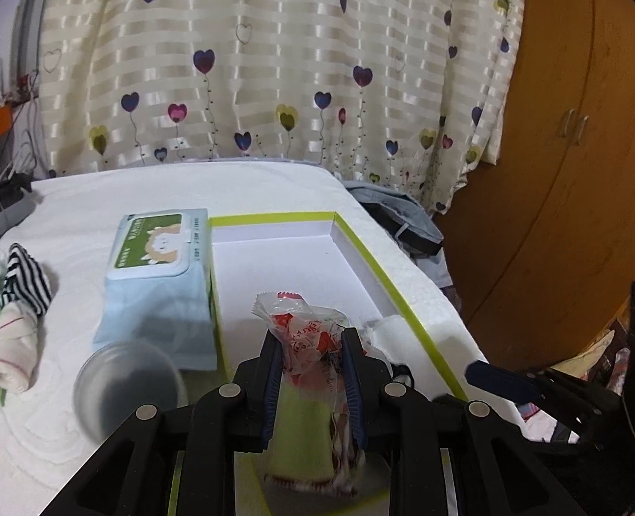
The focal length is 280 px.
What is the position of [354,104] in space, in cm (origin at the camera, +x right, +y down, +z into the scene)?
(11.0, -45.0, 72.2)

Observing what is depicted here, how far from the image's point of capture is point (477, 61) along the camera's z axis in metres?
0.60

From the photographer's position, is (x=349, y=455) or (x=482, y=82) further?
(x=482, y=82)

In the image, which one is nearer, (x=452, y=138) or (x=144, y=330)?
(x=144, y=330)

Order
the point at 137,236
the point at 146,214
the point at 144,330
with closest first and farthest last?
1. the point at 144,330
2. the point at 137,236
3. the point at 146,214

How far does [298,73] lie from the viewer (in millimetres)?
578

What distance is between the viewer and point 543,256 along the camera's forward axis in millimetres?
661

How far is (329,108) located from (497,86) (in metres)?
0.58

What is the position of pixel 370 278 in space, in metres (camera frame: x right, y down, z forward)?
(0.054, 0.021, 0.278)

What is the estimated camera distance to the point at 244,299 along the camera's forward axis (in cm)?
24.5

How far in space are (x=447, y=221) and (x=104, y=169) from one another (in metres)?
1.14

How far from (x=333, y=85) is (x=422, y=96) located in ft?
1.01

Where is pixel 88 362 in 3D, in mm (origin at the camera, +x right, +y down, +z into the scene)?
(-131, 59, 110)

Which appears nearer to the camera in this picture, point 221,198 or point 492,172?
point 221,198

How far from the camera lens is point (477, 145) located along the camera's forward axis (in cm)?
76.7

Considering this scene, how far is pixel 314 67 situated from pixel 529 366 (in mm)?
1128

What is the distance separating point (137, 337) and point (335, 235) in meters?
0.25

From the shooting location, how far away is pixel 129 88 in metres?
0.42

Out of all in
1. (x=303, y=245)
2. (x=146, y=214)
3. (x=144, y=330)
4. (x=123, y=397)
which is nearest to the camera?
(x=123, y=397)

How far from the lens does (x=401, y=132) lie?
0.78 meters

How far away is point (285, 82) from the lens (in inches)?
23.34

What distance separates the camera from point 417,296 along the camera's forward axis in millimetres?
294

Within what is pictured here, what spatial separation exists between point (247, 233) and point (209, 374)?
174 millimetres
